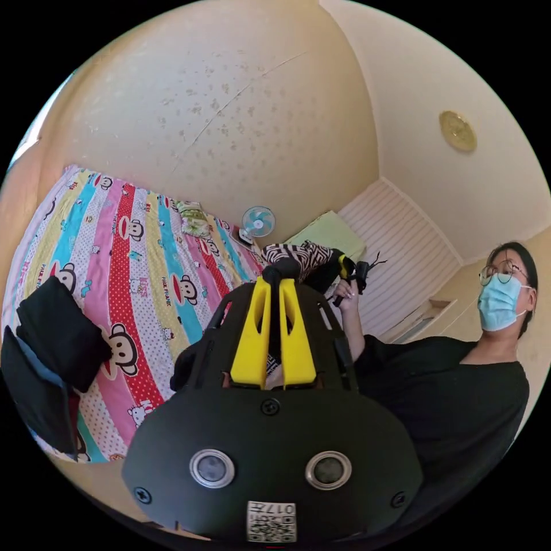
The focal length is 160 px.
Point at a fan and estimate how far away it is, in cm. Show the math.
Location: (257, 221)
Edges: (247, 210), (263, 236)
Size in pixels = √((263 - 247)² + (236 - 210)²) = 31 px
Actual size ≈ 31.0 cm
Depth = focal length × actual size / size in pixels = 160 × 31.0 / 31 = 160.0 cm
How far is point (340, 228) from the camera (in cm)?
216.7
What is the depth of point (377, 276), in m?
2.11
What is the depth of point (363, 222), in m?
2.25
